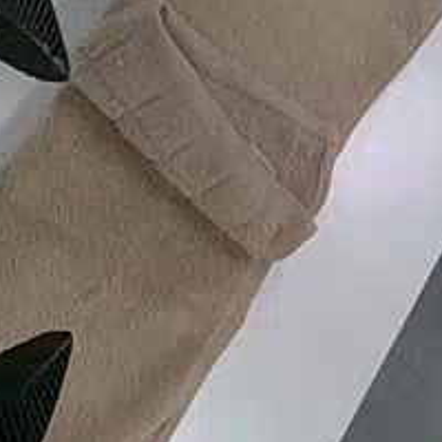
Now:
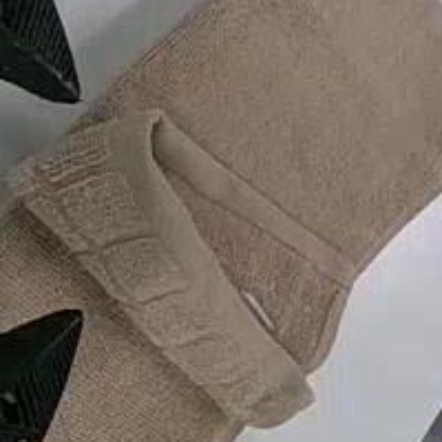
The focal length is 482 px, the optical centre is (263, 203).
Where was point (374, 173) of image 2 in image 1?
[345, 53]
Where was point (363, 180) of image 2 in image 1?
[336, 59]
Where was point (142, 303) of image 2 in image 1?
[171, 156]
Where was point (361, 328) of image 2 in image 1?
[354, 192]
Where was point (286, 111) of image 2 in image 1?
[263, 4]
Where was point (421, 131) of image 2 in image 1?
[380, 13]
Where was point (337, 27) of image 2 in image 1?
out of view
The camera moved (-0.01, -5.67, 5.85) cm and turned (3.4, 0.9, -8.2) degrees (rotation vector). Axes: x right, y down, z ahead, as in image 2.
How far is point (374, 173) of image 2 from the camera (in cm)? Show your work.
Same point in image 1: (345, 53)
Lens distortion: small
Without the rotation = (345, 53) rotated by (-3.4, -0.9, 8.2) degrees = (354, 96)
Parallax in y = 96 - 173 = -77 px
Pixels from centre = 96 - 203 = -107 px
Depth = (focal length × move down - pixels from centre × move ahead) / parallax = (482 × (-5.67) - (-107) × 5.85) / (-77) = (-2732.94 - (-625.95)) / (-77) = -2106.99 / (-77) = 27.4 cm
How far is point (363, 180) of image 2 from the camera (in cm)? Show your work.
Same point in image 1: (336, 59)
Lens distortion: small
Without the rotation = (336, 59) rotated by (-3.4, -0.9, 8.2) degrees = (345, 101)
Parallax in y = 101 - 180 = -79 px
Pixels from centre = 101 - 203 = -102 px
Depth = (focal length × move down - pixels from centre × move ahead) / parallax = (482 × (-5.67) - (-102) × 5.85) / (-79) = (-2732.94 - (-596.7)) / (-79) = -2136.24 / (-79) = 27.0 cm
